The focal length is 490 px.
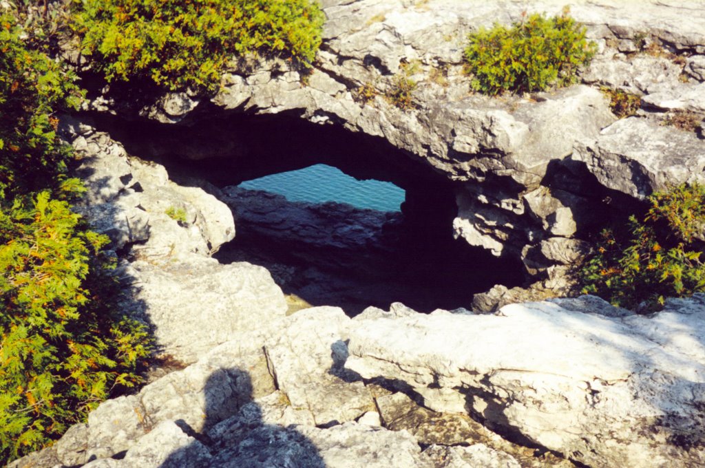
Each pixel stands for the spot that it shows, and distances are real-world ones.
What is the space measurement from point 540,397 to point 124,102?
11761 mm

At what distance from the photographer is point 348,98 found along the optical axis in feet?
44.6

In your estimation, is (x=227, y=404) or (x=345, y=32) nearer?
(x=227, y=404)

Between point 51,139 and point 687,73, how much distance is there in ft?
44.0

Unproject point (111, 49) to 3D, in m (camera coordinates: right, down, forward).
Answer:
(-5.19, -3.99, 10.66)

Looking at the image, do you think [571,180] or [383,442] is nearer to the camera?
[383,442]

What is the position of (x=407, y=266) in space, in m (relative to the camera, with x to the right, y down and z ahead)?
(2.49, 1.49, 22.44)

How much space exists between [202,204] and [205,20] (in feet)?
18.6

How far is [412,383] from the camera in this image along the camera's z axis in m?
6.61

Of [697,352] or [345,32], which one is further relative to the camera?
[345,32]

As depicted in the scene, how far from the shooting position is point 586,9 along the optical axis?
12.9 metres

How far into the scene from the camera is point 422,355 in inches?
246

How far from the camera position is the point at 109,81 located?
12.0 metres

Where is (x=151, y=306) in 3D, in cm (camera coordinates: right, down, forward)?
(-412, 149, 1011)

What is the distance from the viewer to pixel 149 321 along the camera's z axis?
1000 cm

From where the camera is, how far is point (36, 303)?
639 cm

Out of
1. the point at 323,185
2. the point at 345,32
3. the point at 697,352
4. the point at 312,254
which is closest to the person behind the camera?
the point at 697,352

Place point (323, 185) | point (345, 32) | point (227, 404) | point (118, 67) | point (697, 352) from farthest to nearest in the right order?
1. point (323, 185)
2. point (345, 32)
3. point (118, 67)
4. point (227, 404)
5. point (697, 352)

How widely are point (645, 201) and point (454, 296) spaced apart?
10.6 m

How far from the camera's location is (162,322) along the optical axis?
10.1 meters

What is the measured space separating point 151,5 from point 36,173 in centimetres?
502

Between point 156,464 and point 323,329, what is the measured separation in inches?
136

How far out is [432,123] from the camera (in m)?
12.6
